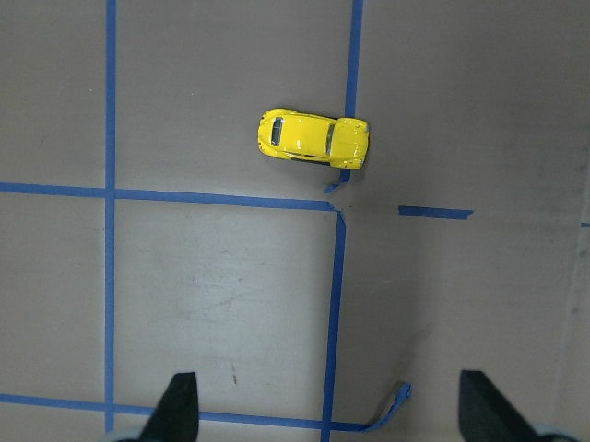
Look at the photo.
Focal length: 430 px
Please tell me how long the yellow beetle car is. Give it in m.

0.106 m.

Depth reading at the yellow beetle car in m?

0.392 m.

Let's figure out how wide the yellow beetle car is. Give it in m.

0.043 m.

